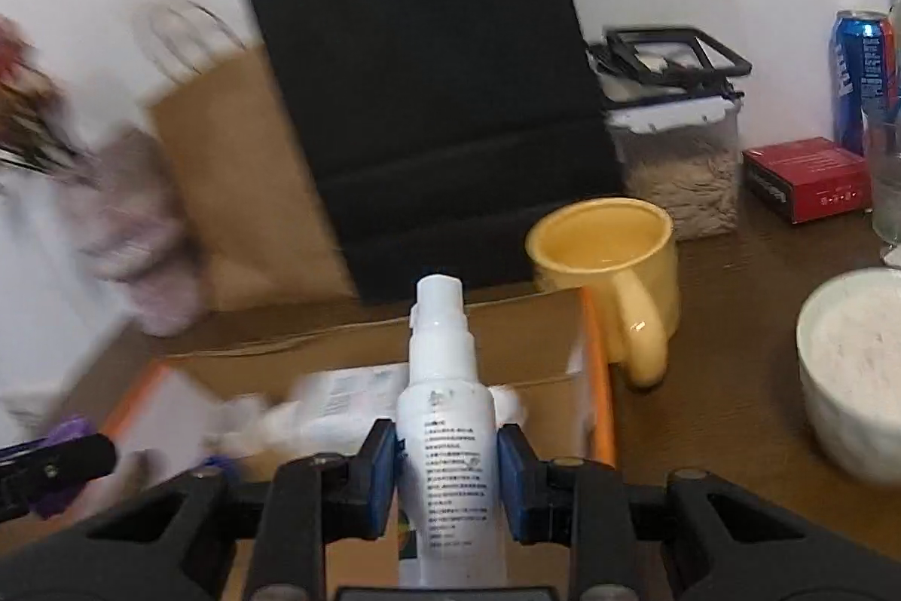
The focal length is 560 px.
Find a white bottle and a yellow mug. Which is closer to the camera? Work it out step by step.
White bottle: pixel (444, 410), depth ≈ 13.3 cm
Yellow mug: pixel (636, 308), depth ≈ 30.2 cm
Comparison: 13.3 < 30.2
Answer: white bottle
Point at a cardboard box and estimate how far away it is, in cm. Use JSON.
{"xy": [540, 345], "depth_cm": 34.8}
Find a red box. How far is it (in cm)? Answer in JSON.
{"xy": [807, 179], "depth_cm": 39.8}
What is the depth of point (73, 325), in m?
0.839
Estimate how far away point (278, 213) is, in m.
0.535
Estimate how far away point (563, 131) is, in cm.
40.7
